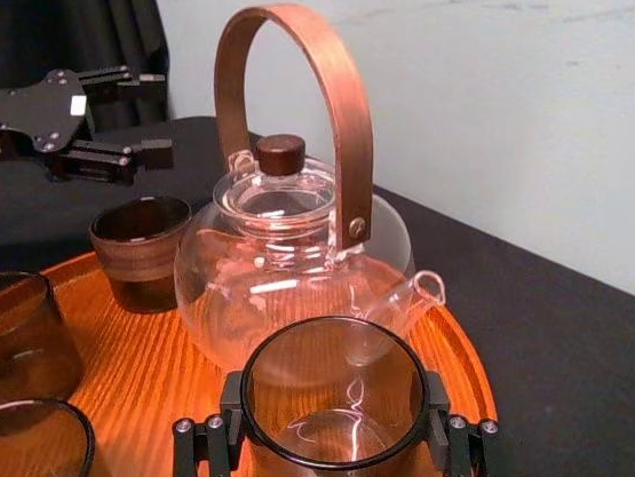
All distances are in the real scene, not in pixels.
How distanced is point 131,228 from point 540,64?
327 mm

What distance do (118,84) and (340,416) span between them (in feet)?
0.936

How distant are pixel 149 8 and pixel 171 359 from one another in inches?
32.09

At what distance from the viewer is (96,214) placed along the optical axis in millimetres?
471

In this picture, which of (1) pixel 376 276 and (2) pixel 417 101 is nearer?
(1) pixel 376 276

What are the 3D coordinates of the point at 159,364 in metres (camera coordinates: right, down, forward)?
(-0.097, 0.077, 0.273)

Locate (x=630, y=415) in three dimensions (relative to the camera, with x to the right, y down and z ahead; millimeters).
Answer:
(164, 93, 230)

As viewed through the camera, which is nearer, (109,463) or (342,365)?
(342,365)

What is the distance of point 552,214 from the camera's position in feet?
1.179

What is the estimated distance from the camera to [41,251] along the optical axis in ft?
1.337

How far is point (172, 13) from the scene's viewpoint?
824mm

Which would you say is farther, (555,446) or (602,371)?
(602,371)

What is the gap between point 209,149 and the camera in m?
0.652

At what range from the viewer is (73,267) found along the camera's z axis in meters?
0.357

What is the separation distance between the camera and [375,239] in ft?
0.768

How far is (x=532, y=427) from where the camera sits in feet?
0.746

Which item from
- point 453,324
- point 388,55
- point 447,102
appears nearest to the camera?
point 453,324

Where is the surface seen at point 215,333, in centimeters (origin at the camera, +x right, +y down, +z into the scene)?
(-5.5, 5.2, 24.3)

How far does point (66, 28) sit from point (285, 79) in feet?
1.824

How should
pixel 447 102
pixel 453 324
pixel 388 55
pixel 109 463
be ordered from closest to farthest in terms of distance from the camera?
1. pixel 109 463
2. pixel 453 324
3. pixel 447 102
4. pixel 388 55

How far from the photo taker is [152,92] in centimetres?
34.8

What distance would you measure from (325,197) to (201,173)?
36.3 centimetres

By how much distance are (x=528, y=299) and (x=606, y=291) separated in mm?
60
